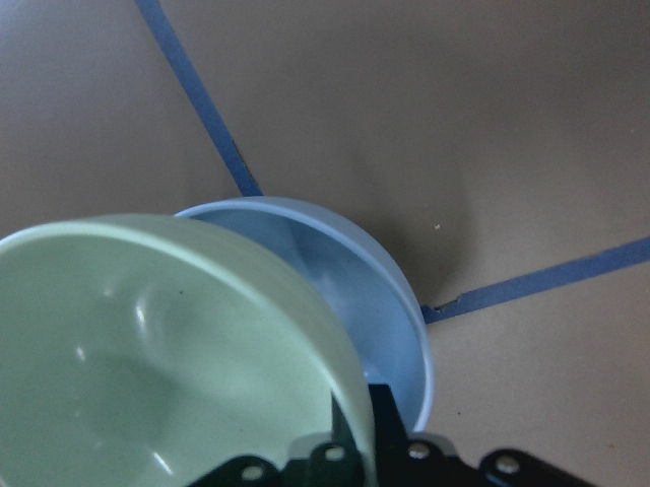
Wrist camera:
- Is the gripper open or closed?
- The gripper appears to be closed on the rim of a container.
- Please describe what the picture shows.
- A black gripper is at the rim of a pale green rounded container, which partly covers a light blue one on a greyish-brown surface marked with blue lines.
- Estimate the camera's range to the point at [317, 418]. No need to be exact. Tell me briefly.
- I'd say 167 mm.
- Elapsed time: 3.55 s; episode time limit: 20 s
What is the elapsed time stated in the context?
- The elapsed time is 3.55 s.
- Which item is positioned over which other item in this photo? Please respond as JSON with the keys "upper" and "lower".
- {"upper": "pale green bowl-like container", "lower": "light blue bowl-like container"}
